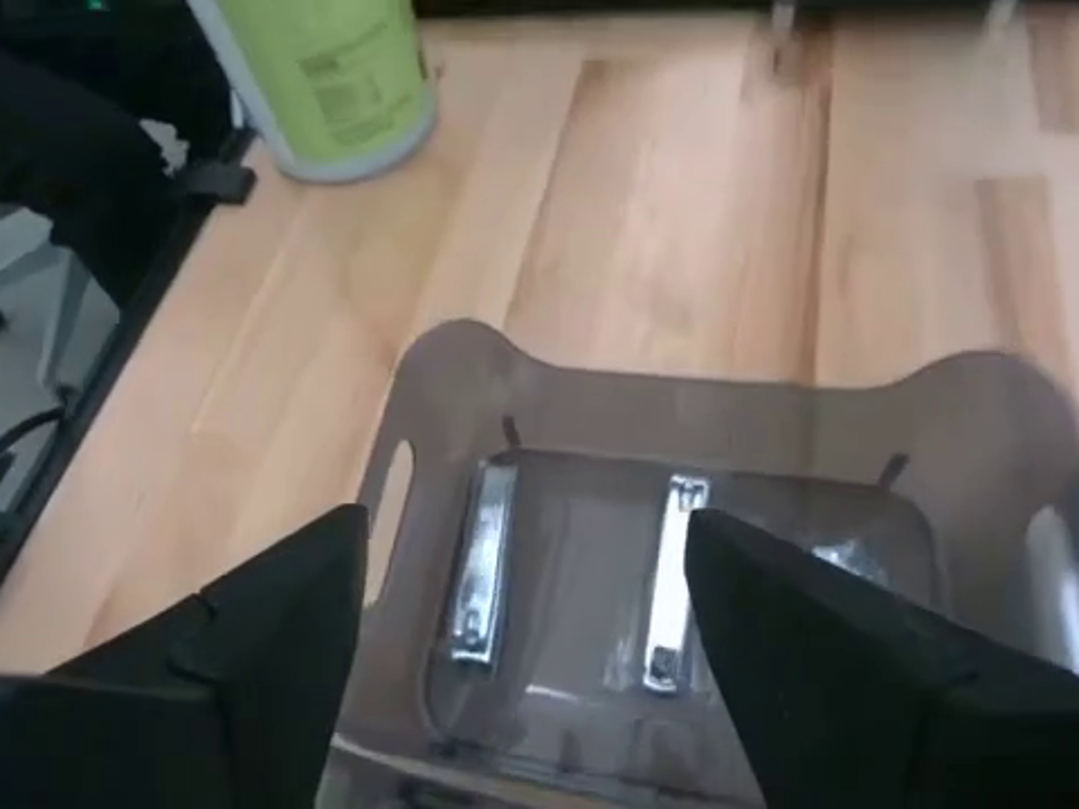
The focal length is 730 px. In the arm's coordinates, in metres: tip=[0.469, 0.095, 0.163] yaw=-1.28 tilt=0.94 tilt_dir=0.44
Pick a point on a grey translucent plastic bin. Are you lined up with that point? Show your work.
Grey translucent plastic bin: pixel (434, 371)
Spot straight below the gripper: (601, 728)
Error right in the picture ≈ -0.046 m
Error up in the picture ≈ 0.108 m
Picture right, in the arm's axes = (cos(yaw), sin(yaw)) = (cos(-1.28), sin(-1.28)) = (0.287, -0.958)
Picture up, in the arm's axes = (-sin(yaw), cos(yaw)) = (0.958, 0.287)
Move = error right × picture right + error up × picture up = -0.046 × (0.287, -0.958) + 0.108 × (0.958, 0.287) = (0.090, 0.075) m
Goal = tip + move = (0.469, 0.095) + (0.090, 0.075) = (0.559, 0.170) m
Length of the move = √(0.090² + 0.075²) = 0.117 m
Lined up (within 0.02 m)? 0.117 ≥ 0.02, so no
